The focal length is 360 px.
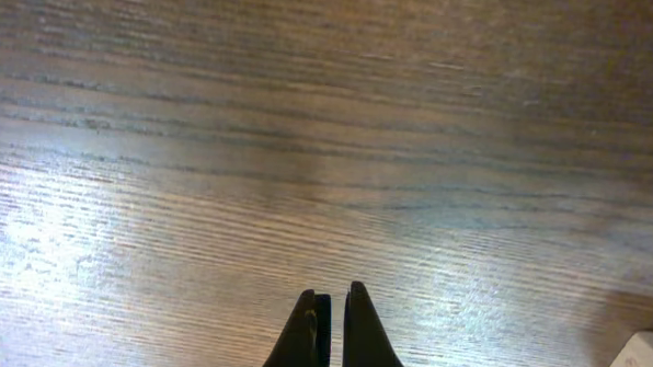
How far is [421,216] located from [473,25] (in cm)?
5.7

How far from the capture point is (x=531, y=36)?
9.4 centimetres

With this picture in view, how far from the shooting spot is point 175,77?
0.10 meters

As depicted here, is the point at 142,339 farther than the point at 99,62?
Yes

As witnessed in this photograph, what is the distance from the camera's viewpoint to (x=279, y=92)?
10.1 cm

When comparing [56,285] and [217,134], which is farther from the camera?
[56,285]

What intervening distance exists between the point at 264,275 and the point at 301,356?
6.3 cm

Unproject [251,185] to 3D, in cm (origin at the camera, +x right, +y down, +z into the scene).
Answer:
(-2.4, 0.1, 11.2)

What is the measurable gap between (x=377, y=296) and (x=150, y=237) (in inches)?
3.19

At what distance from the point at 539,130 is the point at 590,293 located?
0.220ft

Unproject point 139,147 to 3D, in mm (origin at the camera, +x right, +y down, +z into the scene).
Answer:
(-57, -11, 107)

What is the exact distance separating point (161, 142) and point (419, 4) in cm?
8.3

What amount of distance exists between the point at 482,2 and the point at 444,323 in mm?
107

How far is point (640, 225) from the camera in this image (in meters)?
0.12

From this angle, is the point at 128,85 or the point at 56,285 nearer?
the point at 128,85

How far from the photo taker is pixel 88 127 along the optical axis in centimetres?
10.5

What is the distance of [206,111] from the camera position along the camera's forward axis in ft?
0.34

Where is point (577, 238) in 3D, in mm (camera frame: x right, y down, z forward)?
(83, 18, 118)

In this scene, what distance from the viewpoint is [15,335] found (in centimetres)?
13.7

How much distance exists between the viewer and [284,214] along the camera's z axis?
0.378 ft

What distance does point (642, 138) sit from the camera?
0.342 ft
